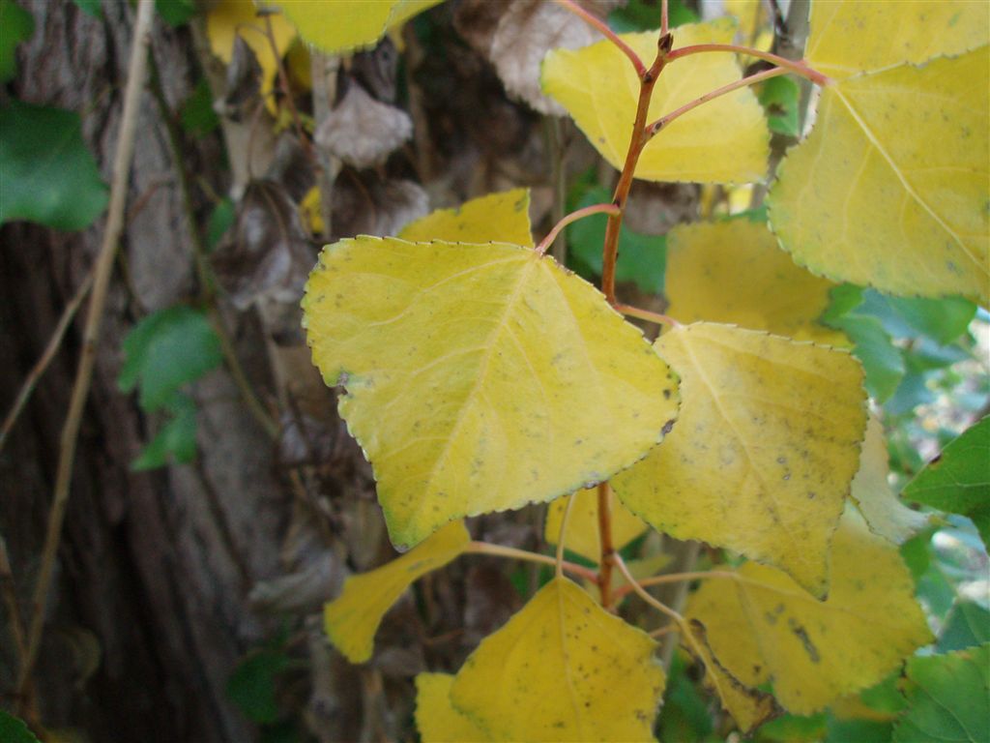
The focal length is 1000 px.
Comparing the reddish brown stem at column 629, row 166 with the curled dry leaf at column 265, row 249, the object at greater depth is the curled dry leaf.
The depth of the yellowing leaf with green edge at column 479, row 376 is 170 millimetres.
The distance between the camera and pixel column 906, row 132 comes out to 177 millimetres.
